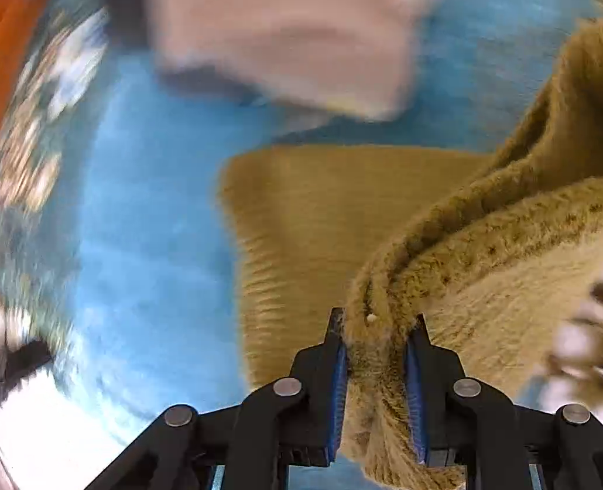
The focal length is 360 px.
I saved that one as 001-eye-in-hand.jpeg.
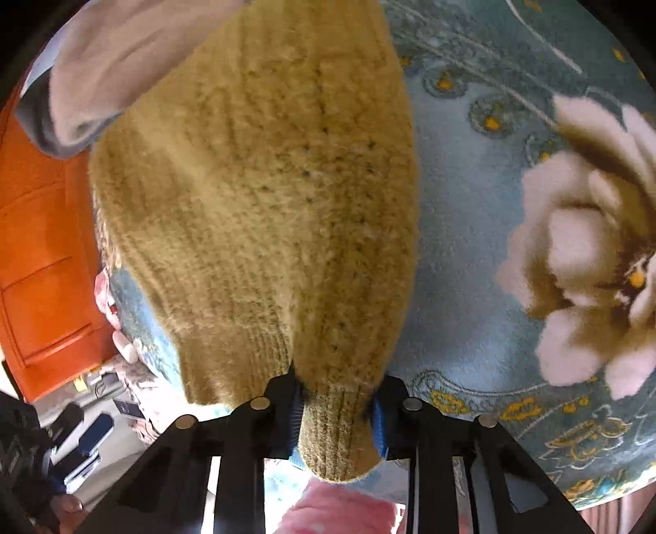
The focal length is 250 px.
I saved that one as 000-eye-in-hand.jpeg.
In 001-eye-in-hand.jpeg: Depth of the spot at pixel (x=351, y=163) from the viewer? Around 269mm
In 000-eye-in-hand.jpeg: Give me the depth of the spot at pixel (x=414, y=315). Around 126mm
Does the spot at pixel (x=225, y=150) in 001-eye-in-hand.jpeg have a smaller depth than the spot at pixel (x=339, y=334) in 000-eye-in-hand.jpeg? No
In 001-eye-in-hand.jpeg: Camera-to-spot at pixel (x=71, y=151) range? Around 480mm
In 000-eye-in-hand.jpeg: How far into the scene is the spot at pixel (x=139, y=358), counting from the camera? Around 595mm
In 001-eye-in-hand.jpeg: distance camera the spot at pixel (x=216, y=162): Around 358mm
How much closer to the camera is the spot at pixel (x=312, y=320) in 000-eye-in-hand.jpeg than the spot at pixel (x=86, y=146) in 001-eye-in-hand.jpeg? 359mm
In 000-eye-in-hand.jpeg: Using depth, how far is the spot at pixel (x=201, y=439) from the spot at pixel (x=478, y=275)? Around 127mm
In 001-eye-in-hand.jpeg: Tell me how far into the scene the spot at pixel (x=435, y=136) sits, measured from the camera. Around 273mm
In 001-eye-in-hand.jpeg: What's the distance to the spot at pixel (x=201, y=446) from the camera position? Around 73mm
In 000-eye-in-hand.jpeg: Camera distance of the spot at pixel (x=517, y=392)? Around 106mm
